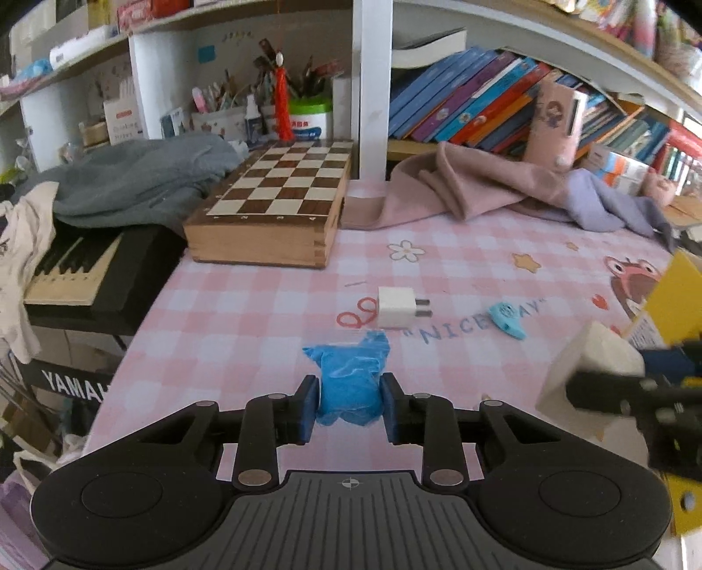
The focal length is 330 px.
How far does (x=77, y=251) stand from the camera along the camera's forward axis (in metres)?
0.316

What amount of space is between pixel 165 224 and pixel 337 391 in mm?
307

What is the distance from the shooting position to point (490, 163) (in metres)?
0.395

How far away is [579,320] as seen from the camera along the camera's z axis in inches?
10.86

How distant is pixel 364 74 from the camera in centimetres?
36.6

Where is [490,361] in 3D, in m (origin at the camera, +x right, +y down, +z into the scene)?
(0.110, 0.047, 0.243)

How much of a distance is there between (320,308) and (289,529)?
23.9 cm

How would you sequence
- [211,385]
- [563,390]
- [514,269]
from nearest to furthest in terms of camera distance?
[563,390]
[211,385]
[514,269]

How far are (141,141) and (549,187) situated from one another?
24.66 inches

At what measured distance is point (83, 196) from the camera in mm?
327

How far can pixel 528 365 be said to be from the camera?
24.0 centimetres

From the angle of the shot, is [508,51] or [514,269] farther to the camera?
[508,51]

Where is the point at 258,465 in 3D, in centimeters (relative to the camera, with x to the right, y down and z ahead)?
(-2.1, 3.6, 6.4)

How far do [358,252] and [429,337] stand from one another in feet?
0.418

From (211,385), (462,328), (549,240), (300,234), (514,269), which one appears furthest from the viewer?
(549,240)

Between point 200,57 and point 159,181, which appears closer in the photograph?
point 159,181

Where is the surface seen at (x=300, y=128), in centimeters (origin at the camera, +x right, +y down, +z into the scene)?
(-8.7, -29.1, 48.6)

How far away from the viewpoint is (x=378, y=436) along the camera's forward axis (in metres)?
0.201

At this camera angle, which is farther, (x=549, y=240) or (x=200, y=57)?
(x=200, y=57)

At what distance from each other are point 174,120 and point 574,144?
739 mm

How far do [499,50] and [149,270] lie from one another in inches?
24.58

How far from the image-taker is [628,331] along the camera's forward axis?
242mm

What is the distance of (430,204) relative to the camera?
396 mm
